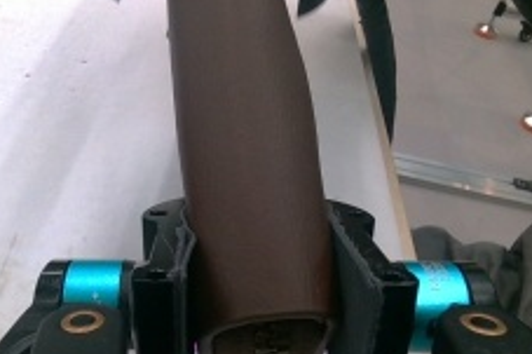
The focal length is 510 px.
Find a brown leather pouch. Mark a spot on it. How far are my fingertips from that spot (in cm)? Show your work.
Where the fingertips would meet: pixel (252, 270), depth: about 11.4 cm
Brown leather pouch: pixel (261, 263), depth: about 9.4 cm
Forward = object depth - fingertip depth = 9.4 - 11.4 = -2.0 cm
Right of the fingertips: about 0.0 cm
Down from the fingertips: about -0.2 cm
Total distance = sqrt(forward^2 + right^2 + down^2) = sqrt((-2.0)^2 + 0.0^2 + (-0.2)^2) = 2.0 cm
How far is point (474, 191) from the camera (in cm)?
139.9
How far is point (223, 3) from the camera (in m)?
0.121
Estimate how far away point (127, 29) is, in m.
0.319
